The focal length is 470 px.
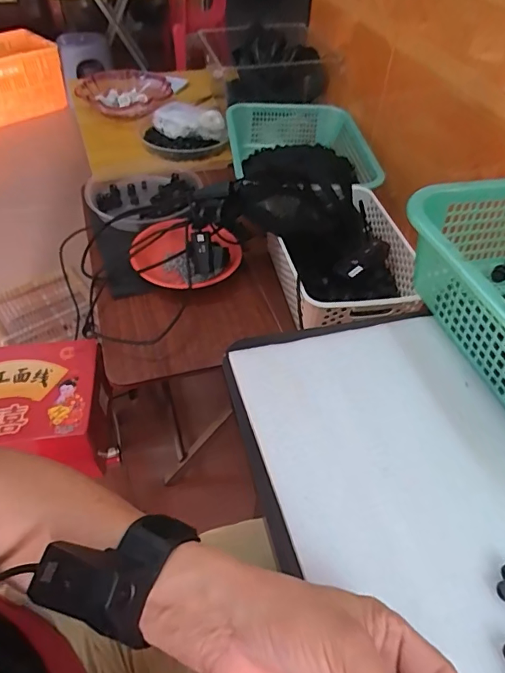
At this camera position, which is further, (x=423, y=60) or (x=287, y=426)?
(x=423, y=60)

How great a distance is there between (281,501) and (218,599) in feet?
0.375

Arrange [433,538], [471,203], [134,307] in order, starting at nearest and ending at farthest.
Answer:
1. [433,538]
2. [471,203]
3. [134,307]

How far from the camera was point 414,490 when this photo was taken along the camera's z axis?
37.0cm

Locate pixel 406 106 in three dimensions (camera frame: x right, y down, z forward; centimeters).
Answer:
(34.7, -52.0, 107.3)

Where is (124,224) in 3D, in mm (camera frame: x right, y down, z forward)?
(-242, -212, 882)

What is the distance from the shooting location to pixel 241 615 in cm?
24.4

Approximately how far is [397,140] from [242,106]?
0.378 m

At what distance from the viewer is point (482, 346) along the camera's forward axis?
424mm

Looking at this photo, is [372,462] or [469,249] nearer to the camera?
[372,462]

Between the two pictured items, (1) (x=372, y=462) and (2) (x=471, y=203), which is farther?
(2) (x=471, y=203)

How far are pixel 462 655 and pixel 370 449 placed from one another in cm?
14.4

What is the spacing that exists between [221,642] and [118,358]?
51.5 cm

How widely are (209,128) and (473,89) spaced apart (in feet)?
1.914

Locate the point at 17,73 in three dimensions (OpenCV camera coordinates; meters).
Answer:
(-1.027, -1.151, 2.020)

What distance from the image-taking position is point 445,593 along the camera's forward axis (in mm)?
322

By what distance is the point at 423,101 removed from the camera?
104.8 centimetres

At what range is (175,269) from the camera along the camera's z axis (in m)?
0.834

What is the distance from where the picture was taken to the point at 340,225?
0.727 m

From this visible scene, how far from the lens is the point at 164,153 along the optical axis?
1.105 meters

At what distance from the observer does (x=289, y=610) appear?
0.238m

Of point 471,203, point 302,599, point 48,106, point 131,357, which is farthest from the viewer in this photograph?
point 48,106

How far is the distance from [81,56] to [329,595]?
277.9 centimetres
